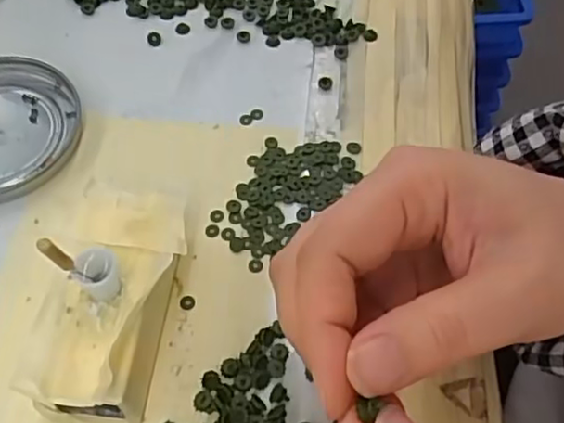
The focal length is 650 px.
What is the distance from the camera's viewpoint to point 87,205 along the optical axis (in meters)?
0.243

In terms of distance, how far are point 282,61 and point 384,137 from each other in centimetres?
6.9

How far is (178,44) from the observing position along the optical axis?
13.23 inches

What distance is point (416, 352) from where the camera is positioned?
167mm

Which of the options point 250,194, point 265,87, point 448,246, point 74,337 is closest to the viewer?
point 448,246

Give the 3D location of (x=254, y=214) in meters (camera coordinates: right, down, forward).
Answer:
(-0.012, 0.001, 0.278)

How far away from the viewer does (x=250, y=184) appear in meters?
0.287

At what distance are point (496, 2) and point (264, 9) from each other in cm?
76.5

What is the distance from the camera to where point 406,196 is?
0.609 feet

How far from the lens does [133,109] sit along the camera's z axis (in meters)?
0.312

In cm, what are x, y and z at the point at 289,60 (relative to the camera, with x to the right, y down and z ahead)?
(0.4, -7.6, 32.6)

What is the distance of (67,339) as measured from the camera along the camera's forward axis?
0.217 meters

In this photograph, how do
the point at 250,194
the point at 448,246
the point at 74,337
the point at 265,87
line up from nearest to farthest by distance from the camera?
the point at 448,246 < the point at 74,337 < the point at 250,194 < the point at 265,87

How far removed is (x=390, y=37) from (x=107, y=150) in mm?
150

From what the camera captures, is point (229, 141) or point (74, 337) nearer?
point (74, 337)

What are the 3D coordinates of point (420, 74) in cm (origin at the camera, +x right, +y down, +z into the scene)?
(6.9, -6.8, 31.8)

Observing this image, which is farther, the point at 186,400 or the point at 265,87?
the point at 265,87

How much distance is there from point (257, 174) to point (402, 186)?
0.112 metres

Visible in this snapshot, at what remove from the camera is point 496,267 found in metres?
0.182

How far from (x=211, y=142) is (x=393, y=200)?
0.450ft

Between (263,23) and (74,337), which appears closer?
(74,337)

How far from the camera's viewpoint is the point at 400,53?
320mm

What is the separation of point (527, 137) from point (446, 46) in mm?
111
